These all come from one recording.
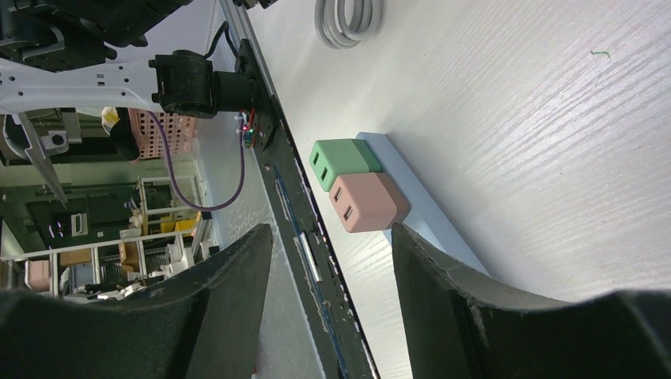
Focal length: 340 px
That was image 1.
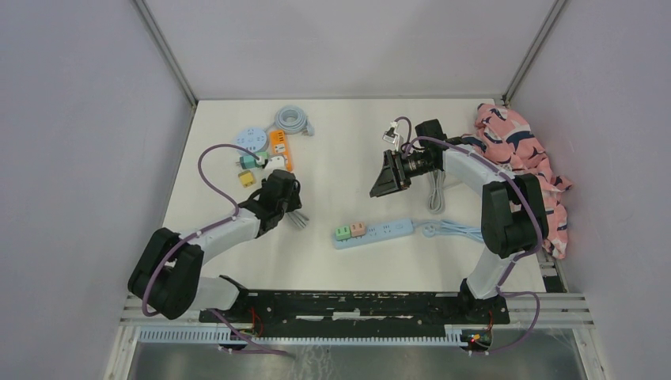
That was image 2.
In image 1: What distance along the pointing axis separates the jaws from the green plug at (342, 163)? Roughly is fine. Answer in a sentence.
The fingertips would come level with the green plug at (342, 163) after a forward move of 0.10 meters.
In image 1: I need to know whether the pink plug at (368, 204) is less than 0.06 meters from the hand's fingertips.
no
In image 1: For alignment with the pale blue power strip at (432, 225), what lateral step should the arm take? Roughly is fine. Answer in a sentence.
The TCP must translate sideways to align with the pale blue power strip at (432, 225), by 0.07 meters to the right.
